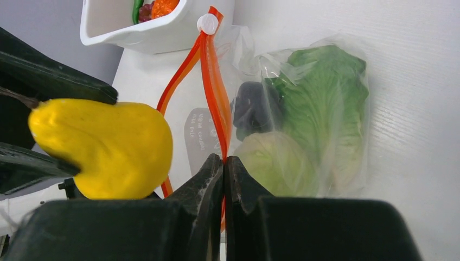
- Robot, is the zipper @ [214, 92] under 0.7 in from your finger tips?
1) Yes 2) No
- 2) No
